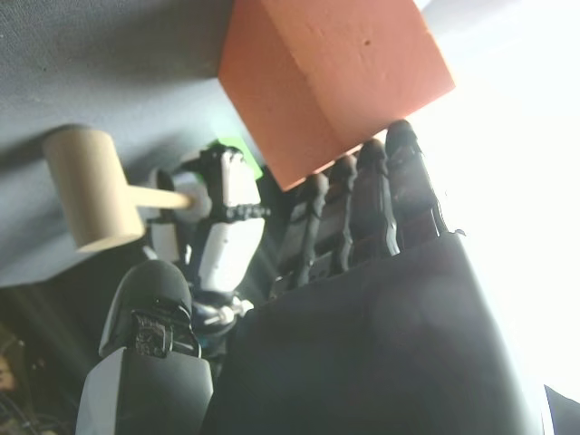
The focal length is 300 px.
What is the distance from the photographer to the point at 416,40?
0.599 feet

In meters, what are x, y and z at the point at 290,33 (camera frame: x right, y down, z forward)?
(-0.010, -0.103, 0.155)

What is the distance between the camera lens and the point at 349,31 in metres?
0.17

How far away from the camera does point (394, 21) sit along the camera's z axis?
0.18m

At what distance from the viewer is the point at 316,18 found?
16.0cm

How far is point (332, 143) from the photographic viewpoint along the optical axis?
0.17 meters

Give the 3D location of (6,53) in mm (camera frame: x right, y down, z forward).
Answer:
(-123, -72, 116)

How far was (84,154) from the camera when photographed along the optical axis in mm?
184

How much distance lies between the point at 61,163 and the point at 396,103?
0.678 feet

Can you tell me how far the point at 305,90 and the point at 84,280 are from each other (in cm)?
77.5

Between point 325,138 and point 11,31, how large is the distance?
0.455ft

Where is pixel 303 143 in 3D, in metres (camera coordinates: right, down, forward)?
(-0.004, -0.056, 0.188)

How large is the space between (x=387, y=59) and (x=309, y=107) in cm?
5.7

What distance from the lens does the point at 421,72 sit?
0.605 feet

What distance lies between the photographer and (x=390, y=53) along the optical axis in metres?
0.18

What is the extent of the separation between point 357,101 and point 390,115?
22mm

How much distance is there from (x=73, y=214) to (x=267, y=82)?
144 millimetres

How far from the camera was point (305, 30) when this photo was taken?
0.519 feet
